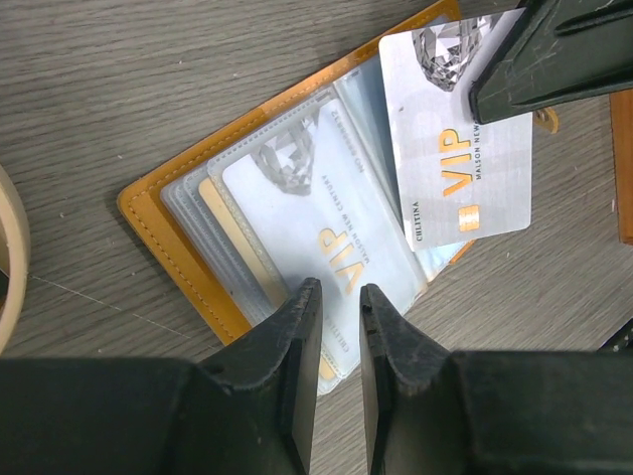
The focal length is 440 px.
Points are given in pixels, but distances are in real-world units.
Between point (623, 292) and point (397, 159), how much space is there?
247 millimetres

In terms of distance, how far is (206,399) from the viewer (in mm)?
41

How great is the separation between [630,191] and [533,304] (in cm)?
10.7

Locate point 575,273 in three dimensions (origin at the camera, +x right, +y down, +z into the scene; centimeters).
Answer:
(16.5, 2.3, 26.6)

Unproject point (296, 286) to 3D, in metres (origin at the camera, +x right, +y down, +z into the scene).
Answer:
(-0.007, 0.017, 0.149)

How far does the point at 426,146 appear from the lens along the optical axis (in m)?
0.161

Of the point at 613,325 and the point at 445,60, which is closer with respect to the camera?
the point at 445,60

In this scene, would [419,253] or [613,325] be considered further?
[613,325]

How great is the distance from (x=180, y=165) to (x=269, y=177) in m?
0.029

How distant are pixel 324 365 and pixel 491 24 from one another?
13.2 centimetres

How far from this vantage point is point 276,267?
0.475ft

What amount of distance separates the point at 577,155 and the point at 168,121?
233 mm

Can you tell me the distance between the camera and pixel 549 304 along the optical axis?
256 millimetres

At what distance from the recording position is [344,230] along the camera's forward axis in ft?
0.515

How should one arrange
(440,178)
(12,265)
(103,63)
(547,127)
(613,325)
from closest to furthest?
(12,265) → (103,63) → (440,178) → (547,127) → (613,325)

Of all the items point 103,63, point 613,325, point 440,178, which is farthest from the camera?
point 613,325

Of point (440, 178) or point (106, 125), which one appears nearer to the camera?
point (106, 125)

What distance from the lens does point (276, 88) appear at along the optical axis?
0.515 ft

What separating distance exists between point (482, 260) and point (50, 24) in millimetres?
200

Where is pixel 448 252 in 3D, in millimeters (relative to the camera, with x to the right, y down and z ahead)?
(59, 7, 191)

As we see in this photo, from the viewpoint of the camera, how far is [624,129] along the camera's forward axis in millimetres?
261

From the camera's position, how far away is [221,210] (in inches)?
5.26

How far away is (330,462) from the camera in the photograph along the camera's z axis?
0.620 feet
